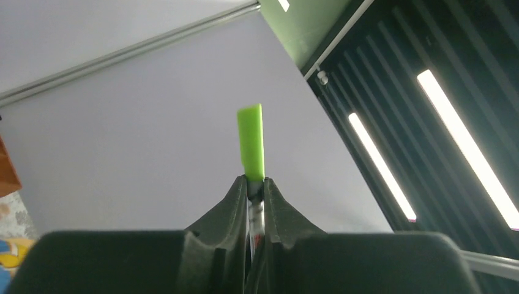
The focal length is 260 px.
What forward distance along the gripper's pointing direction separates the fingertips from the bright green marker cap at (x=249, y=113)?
0.7 inches.
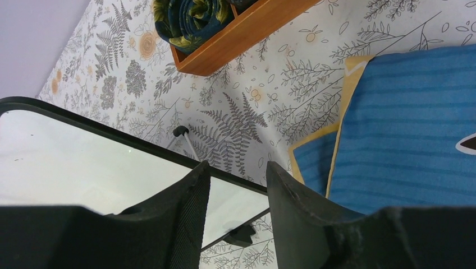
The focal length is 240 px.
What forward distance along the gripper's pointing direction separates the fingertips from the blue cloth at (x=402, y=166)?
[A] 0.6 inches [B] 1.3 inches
A
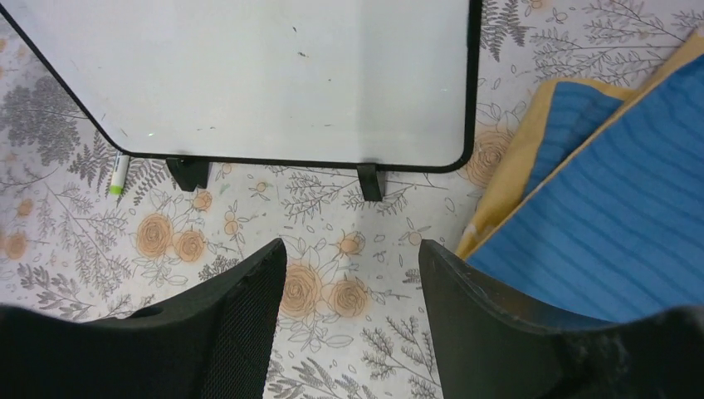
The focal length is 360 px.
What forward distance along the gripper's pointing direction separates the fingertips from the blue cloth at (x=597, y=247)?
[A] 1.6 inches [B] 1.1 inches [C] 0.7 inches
B
